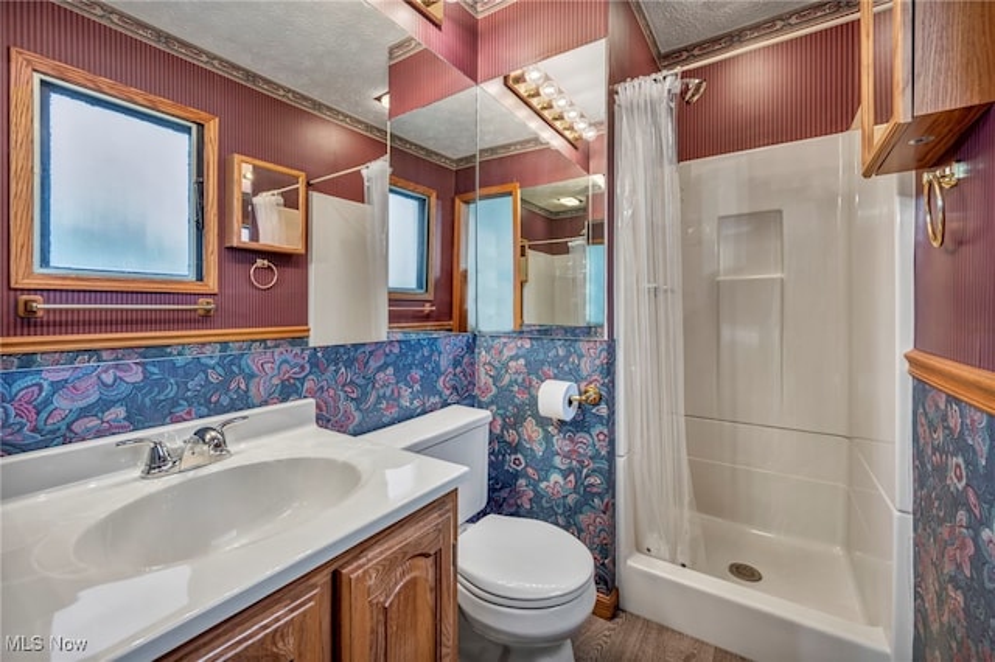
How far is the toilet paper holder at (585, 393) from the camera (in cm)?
162.0
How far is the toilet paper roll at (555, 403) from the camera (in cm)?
160.2
